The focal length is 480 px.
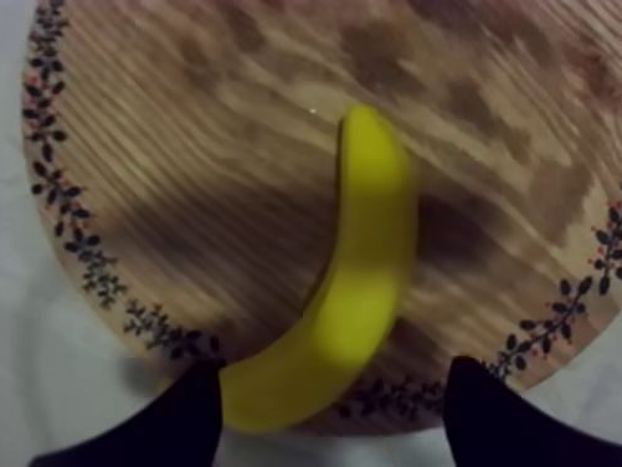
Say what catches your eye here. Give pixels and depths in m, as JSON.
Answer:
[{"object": "banana", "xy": [359, 286], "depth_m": 0.198}, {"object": "board", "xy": [217, 136], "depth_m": 0.211}]

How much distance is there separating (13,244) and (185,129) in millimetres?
136

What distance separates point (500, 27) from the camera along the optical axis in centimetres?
18.1

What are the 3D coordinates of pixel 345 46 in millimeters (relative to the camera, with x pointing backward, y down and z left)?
(-194, -80, -15)

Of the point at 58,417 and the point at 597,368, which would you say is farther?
the point at 58,417

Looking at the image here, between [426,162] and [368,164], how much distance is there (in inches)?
1.04

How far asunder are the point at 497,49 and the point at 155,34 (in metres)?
0.152

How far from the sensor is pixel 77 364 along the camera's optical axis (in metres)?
0.257

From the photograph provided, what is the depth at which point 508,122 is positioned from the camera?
0.192 m

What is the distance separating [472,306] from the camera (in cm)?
21.1

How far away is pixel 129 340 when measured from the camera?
0.766 ft

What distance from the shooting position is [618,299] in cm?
19.4

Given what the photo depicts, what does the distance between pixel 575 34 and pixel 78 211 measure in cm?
25.0

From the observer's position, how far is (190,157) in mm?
215

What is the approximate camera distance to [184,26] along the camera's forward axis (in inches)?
7.79

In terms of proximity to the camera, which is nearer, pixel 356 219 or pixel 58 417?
pixel 356 219

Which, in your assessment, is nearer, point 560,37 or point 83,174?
point 560,37

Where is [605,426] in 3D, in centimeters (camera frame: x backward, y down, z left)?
(-21.8, 10.9, -16.6)
